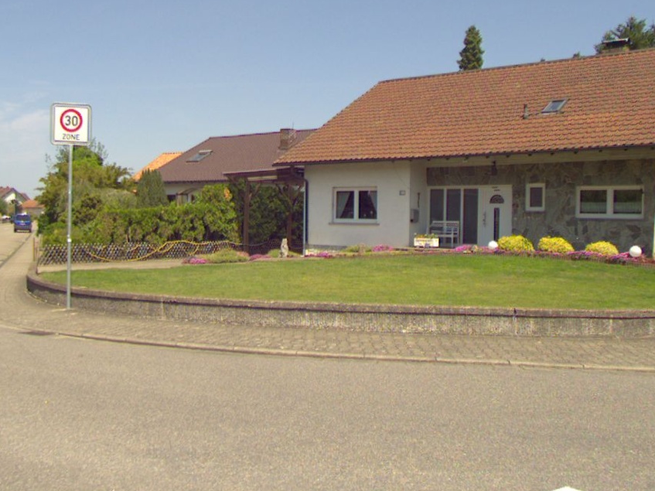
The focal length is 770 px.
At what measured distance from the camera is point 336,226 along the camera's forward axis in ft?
96.6

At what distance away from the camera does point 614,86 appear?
1052 inches

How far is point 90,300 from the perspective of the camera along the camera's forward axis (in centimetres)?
1220

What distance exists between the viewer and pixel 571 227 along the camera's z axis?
25.8 metres

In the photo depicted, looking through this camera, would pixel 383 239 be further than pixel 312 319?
Yes

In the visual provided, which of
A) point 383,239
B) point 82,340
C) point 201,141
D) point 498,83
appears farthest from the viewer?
point 201,141

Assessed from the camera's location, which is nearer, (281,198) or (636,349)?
(636,349)

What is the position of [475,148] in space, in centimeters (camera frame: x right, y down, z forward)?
(467, -304, 2551)

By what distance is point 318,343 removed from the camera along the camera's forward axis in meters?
9.36

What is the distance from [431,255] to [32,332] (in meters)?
14.7

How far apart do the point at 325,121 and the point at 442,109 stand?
17.1 ft

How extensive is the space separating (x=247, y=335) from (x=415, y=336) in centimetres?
209

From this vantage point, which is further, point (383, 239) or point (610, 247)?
point (383, 239)

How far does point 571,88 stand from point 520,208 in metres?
4.67

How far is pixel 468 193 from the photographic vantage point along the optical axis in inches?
1097

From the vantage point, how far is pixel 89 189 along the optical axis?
149 feet

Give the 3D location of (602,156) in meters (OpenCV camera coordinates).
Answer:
(8.44, -2.69, 25.17)

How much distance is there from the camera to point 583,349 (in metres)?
9.64

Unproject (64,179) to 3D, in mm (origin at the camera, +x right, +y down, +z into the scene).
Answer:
(-17120, -4113, 48131)

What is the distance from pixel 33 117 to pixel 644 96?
19.8 metres

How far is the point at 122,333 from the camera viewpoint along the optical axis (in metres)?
9.90

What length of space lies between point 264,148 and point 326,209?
760 inches

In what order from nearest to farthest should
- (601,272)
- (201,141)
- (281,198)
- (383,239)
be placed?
(601,272)
(383,239)
(281,198)
(201,141)
